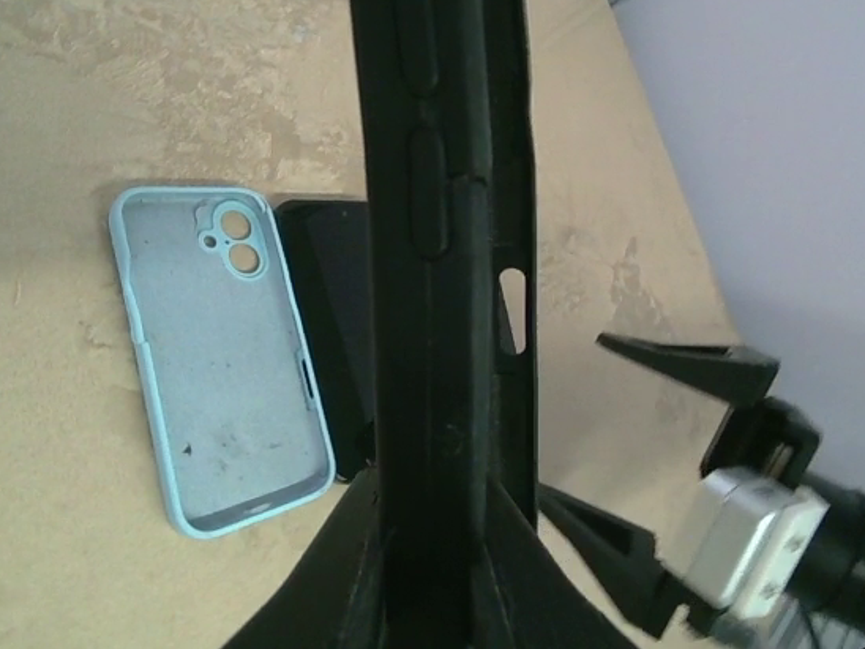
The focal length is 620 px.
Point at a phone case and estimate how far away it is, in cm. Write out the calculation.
Position in the image: (237, 425)
Edges: (190, 188), (257, 521)
Apparent size = √((257 − 190)² + (521 − 188)²) = 340 px
Physical size ≈ 15.2 cm
Depth = focal length × physical size / apparent size = 620 × 15.2 / 340 = 27.7 cm
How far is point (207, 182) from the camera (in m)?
0.30
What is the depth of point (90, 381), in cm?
24.1
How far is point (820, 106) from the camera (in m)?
0.65
